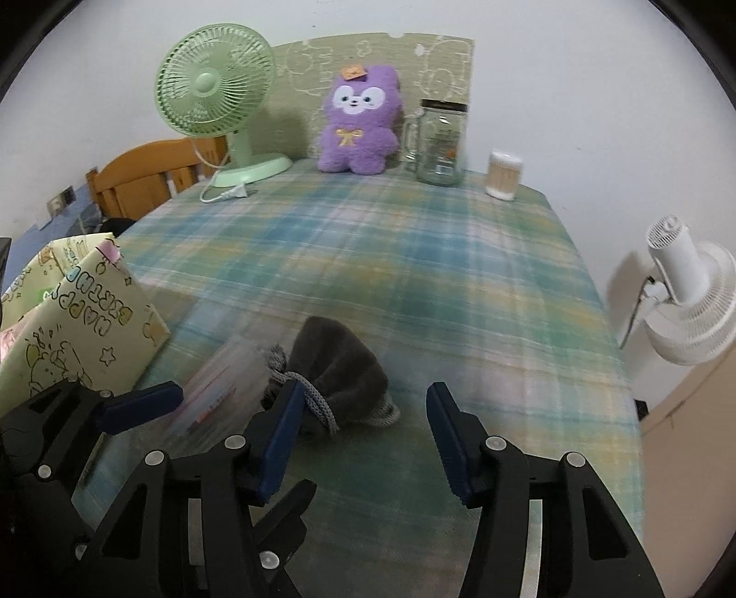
| distance from the green fan near (217, 102) to the cotton swab tub near (503, 175) (m) | 0.464 |
| the purple plush toy near (359, 122) / the spot at pixel (566, 140) distance (m) | 0.390 |
| the purple plush toy near (359, 122) depth estimate (m) | 0.384 |
| the green fan near (217, 102) camera depth (m) | 0.306 |
| camera distance the spot at pixel (356, 238) minus the spot at pixel (198, 339) (m) | 0.094 |
| the cotton swab tub near (503, 175) distance to camera (m) | 0.358 |
| the spot at pixel (453, 164) range from camera (m) | 0.380 |
| the spot at pixel (474, 296) or the spot at pixel (566, 140) in front | spot at pixel (474, 296) |
